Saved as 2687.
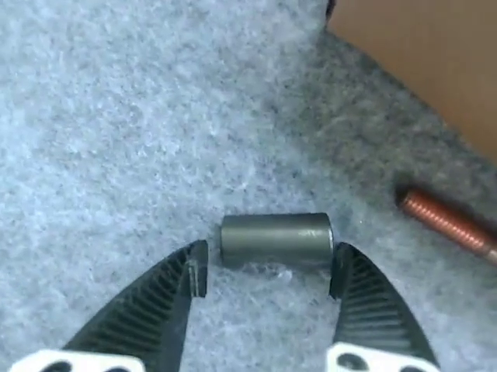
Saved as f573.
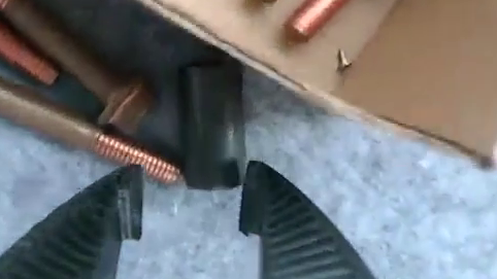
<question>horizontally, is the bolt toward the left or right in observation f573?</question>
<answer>Left</answer>
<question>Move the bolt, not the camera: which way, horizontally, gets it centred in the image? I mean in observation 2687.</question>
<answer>Left</answer>
